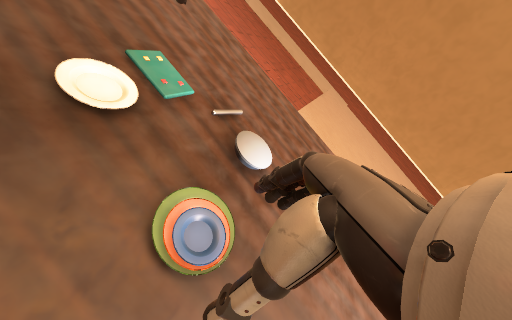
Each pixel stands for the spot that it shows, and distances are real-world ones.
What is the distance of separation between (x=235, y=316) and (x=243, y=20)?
167.03 inches

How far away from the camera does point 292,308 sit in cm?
31.8

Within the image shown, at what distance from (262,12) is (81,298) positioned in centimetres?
577.5

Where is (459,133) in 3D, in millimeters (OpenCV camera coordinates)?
(6518, -849, 6390)

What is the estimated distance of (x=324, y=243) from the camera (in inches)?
2.74

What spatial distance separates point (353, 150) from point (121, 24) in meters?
3.608

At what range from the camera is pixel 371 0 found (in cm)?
611.1

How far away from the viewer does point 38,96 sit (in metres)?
0.253

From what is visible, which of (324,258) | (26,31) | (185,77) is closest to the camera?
(324,258)

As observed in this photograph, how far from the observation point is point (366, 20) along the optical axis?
6.349m

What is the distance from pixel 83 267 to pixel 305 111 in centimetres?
304.5

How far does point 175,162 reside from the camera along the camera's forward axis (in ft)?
1.067

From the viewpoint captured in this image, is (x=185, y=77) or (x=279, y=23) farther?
(x=279, y=23)

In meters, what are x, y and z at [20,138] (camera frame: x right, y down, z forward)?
(-0.261, -0.024, 0.221)

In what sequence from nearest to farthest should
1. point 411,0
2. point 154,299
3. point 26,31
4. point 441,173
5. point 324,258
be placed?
point 324,258 → point 154,299 → point 26,31 → point 411,0 → point 441,173

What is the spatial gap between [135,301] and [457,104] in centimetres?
887.2

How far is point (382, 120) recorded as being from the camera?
7235 millimetres

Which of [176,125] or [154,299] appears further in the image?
[176,125]

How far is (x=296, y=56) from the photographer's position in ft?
14.731

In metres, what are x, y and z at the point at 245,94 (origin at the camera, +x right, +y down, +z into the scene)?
(-0.031, -0.193, 0.588)

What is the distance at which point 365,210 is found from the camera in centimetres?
6.0

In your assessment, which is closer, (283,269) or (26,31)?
(283,269)

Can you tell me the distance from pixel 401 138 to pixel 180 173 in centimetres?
874.4
